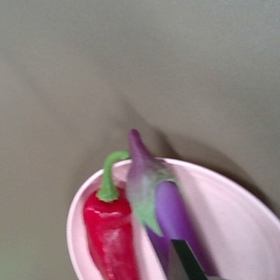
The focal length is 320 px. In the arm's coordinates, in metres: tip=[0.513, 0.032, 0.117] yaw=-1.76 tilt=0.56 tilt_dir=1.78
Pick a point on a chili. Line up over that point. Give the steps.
Chili: at (113, 248)
Where the gripper would land: (131, 198)
Error right in the picture ≈ -0.026 m
Error up in the picture ≈ -0.064 m
Picture right, in the arm's axes = (cos(yaw), sin(yaw)) = (cos(-1.76), sin(-1.76)) = (-0.188, -0.982)
Picture up, in the arm's axes = (-sin(yaw), cos(yaw)) = (0.982, -0.188)
Move = error right × picture right + error up × picture up = -0.026 × (-0.188, -0.982) + (-0.064) × (0.982, -0.188) = (-0.058, 0.038) m
Target = tip + move = (0.513, 0.032) + (-0.058, 0.038) = (0.455, 0.070) m
Distance to move = √((-0.058)² + 0.038²) = 0.069 m
Lined up to begin with (within 0.02 m)? 0.069 ≥ 0.02, so no
